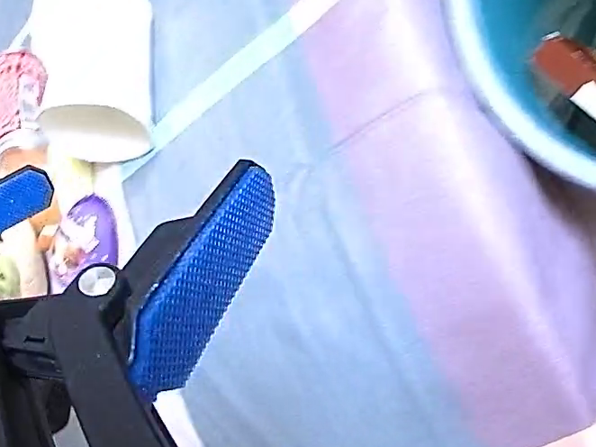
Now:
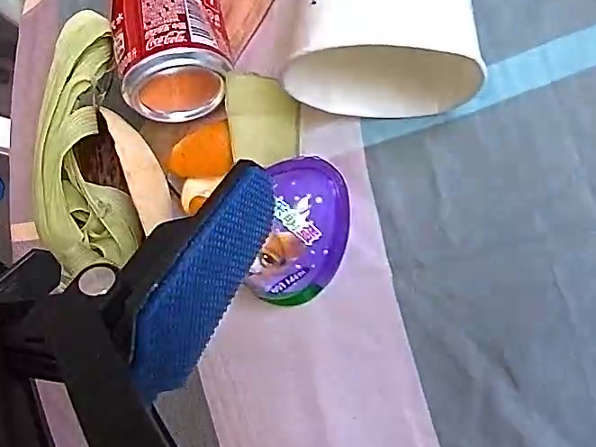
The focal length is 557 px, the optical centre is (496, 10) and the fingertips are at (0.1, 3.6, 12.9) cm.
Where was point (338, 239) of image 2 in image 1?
[110, 245]
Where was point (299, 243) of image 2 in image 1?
[83, 250]
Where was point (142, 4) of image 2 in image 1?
out of view
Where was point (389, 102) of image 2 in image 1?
[122, 147]
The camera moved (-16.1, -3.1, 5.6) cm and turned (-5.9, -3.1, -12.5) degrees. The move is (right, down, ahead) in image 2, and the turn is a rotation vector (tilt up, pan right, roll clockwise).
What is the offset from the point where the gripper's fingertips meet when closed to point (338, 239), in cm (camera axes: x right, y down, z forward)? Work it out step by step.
Match in image 1: (110, 245)
Lens distortion: too large to triangulate
Depth ≈ 19.9 cm
Right of the camera ≈ -6.2 cm
Down from the camera ≈ 9.0 cm
Offset = (right, down, depth) − fingertips = (-6.2, 9.0, 19.9) − (0.1, 3.6, 12.9) = (-6.3, 5.4, 7.0) cm
Is that point where the fingertips would close? no
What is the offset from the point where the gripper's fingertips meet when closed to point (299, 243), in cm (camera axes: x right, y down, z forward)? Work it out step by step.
Match in image 1: (83, 250)
Lens distortion: too large to triangulate
Depth ≈ 18.8 cm
Right of the camera ≈ -7.5 cm
Down from the camera ≈ 8.8 cm
Offset = (right, down, depth) − fingertips = (-7.5, 8.8, 18.8) − (0.1, 3.6, 12.9) = (-7.6, 5.2, 5.9) cm
Is that point where the fingertips would close? no
